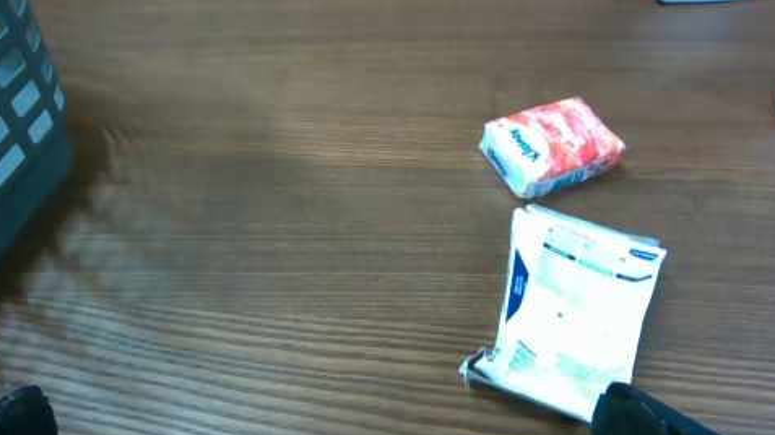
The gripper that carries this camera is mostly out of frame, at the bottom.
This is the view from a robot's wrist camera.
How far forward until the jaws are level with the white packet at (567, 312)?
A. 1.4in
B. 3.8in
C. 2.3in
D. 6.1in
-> D.
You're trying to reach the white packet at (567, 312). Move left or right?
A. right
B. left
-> A.
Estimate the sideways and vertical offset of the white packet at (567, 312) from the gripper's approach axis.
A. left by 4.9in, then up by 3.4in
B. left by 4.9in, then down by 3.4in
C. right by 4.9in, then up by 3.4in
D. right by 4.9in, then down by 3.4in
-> D.
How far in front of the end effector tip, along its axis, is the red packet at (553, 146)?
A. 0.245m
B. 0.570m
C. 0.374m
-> A.
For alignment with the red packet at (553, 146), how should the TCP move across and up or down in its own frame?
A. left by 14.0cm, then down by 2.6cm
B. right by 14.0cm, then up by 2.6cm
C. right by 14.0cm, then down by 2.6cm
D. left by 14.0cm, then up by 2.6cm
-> C.
